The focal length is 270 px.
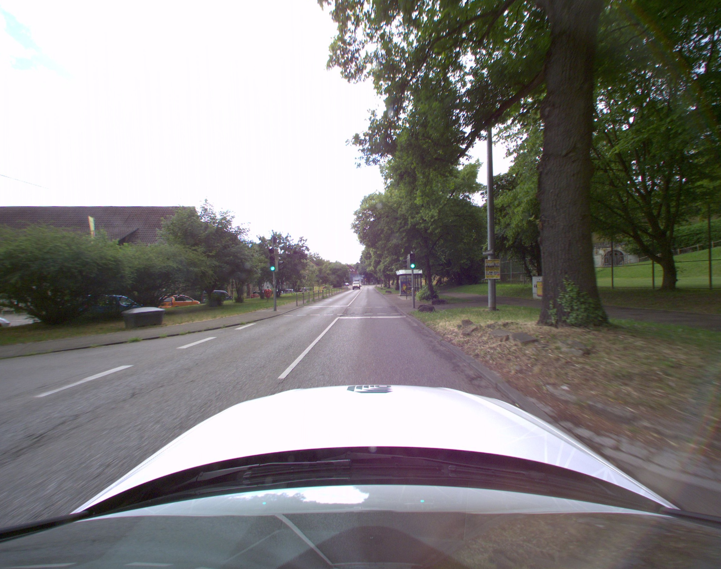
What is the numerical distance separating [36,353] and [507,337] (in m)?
11.0

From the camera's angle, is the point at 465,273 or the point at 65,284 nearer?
the point at 65,284

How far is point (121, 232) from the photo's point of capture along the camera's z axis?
28.9 m

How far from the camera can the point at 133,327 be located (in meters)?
9.80

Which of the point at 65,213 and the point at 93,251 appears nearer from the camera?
the point at 93,251

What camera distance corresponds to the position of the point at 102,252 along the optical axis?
9.61 metres

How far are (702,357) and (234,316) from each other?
49.8 feet

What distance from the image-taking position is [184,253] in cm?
1471

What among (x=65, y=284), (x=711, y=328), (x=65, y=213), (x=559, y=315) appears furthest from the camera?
(x=65, y=213)

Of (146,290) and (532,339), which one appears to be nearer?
(532,339)

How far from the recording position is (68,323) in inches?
408

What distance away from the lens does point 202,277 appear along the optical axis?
15.2 m

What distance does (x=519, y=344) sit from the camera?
488 cm

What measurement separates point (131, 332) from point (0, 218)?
127ft

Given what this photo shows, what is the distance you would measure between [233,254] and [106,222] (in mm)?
23172

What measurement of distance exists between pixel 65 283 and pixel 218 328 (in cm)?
485

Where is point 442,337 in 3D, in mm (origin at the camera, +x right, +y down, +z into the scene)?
(1999, 1419, 7042)

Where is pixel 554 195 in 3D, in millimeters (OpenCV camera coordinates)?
(3651, -1678, 5223)

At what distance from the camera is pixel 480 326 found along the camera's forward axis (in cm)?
653

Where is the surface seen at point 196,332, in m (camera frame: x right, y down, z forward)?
(-5.94, 1.73, 9.48)

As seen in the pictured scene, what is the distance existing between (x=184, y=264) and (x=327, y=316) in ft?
27.0

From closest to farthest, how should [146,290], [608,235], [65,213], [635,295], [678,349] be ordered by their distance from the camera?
[678,349] → [635,295] → [146,290] → [608,235] → [65,213]

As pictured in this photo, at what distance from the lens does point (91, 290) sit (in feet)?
35.5
